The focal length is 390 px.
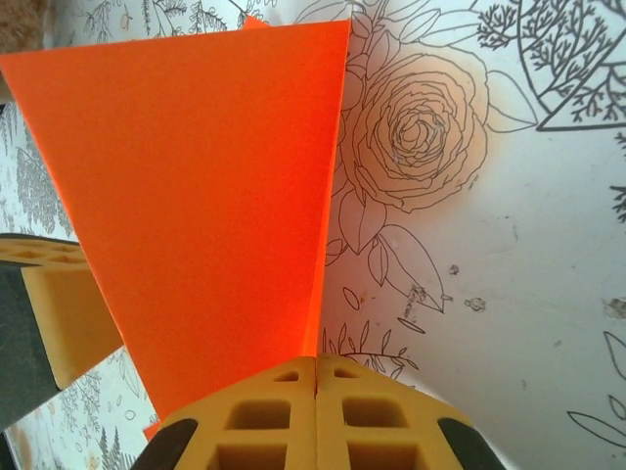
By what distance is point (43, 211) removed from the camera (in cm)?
28.9

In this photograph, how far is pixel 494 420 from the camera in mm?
87

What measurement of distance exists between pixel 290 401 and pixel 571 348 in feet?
0.19

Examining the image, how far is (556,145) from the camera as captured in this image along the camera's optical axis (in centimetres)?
7.7

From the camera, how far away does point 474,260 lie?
0.09m

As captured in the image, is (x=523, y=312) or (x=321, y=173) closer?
(x=523, y=312)

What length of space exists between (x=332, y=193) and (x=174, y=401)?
0.254 ft

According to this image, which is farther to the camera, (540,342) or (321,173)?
(321,173)

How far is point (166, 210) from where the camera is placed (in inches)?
3.74

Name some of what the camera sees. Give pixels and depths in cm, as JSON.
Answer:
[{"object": "orange paper", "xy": [206, 196], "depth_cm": 9.7}]

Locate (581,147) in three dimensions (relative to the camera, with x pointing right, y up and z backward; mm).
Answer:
(52, 17, -75)

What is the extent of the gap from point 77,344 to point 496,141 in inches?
4.77

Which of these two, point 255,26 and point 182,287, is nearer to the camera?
point 182,287

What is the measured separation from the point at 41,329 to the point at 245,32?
9.5 cm

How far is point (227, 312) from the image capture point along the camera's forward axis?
0.351ft

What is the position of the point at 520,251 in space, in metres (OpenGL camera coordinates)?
(0.044, -0.004, -0.082)

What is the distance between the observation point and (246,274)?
4.15 inches

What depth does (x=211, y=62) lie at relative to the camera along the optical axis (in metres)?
0.09
